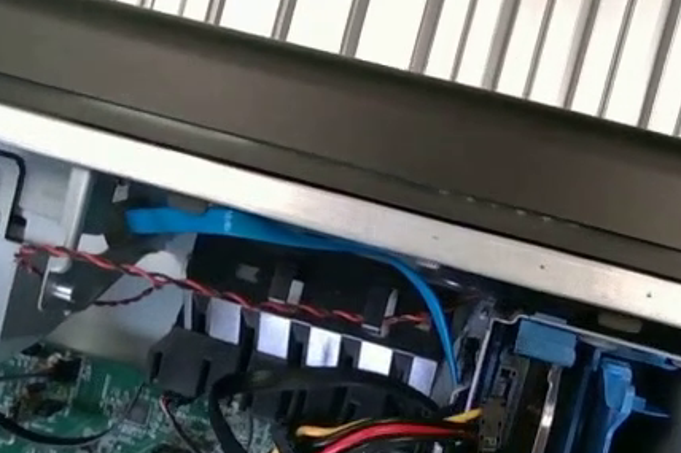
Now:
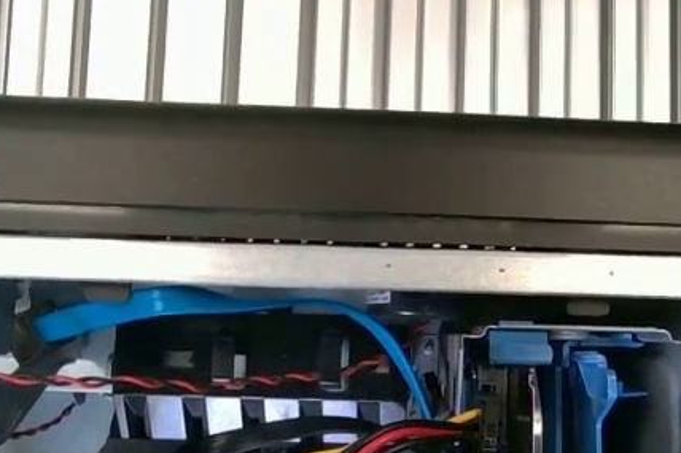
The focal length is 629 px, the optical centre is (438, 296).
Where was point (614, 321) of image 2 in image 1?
[646, 341]
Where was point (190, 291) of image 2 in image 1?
[258, 220]
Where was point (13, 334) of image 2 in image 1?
[108, 219]
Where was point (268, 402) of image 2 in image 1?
[313, 331]
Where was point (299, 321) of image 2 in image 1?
[359, 264]
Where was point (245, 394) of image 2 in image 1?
[296, 318]
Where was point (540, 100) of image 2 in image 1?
[659, 93]
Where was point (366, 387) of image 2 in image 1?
[405, 339]
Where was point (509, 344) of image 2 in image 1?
[536, 337]
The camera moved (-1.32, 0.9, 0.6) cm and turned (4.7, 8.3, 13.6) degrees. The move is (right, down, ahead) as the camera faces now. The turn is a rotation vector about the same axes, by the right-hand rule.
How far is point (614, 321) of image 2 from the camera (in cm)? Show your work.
Match in image 1: (646, 341)
Lens distortion: small
With the camera's turn undone = (646, 341) rotated by (-4.7, -8.3, -13.6) degrees = (561, 352)
Shift in x = 561 - 614 = -53 px
Pixels from centre = 561 - 438 = 123 px
Depth = (focal length * move right - pixels from centre * move ahead) / shift = (629 * (-1.32) - 123 * 0.6) / (-53) = (-830.28 - 73.8) / (-53) = -904.08 / (-53) = 17.1 cm
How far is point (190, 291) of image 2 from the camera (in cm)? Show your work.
Match in image 1: (258, 220)
Lens distortion: small
With the camera's turn undone = (258, 220) rotated by (-4.7, -8.3, -13.6) degrees = (149, 327)
Shift in x = 149 - 190 = -41 px
Pixels from centre = 149 - 438 = -289 px
Depth = (focal length * move right - pixels from centre * move ahead) / shift = (629 * (-1.32) - (-289) * 0.6) / (-41) = (-830.28 - (-173.4)) / (-41) = -656.88 / (-41) = 16.0 cm
